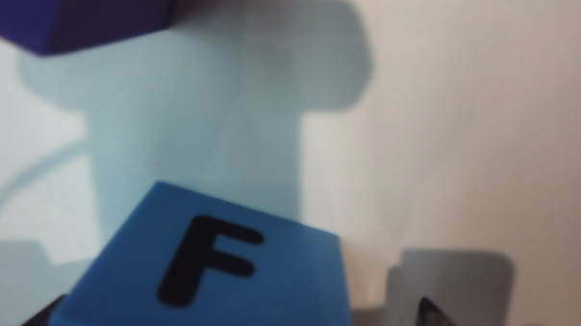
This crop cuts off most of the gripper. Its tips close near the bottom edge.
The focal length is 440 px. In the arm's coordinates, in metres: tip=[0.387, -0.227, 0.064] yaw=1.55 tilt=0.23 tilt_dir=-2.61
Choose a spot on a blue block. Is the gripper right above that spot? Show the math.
Blue block: at (209, 291)
Where the gripper would land: (264, 246)
Error right in the image ≈ -0.004 m
Error up in the image ≈ 0.013 m (measured parallel to the ground, though from here the point appears below the landing spot)
Image right, in the arm's axes = (cos(yaw), sin(yaw)) = (cos(1.55), sin(1.55)) = (0.021, 1.000)
Image up, in the arm's axes = (-sin(yaw), cos(yaw)) = (-1.000, 0.021)
Move = error right × image right + error up × image up = -0.004 × (0.021, 1.000) + 0.013 × (-1.000, 0.021) = (-0.013, -0.004) m
Target = tip + move = (0.387, -0.227) + (-0.013, -0.004) = (0.374, -0.231) m
Length of the move = √((-0.013)² + (-0.004)²) = 0.014 m
Lined up (within 0.02 m)? 0.014 < 0.02, so yes
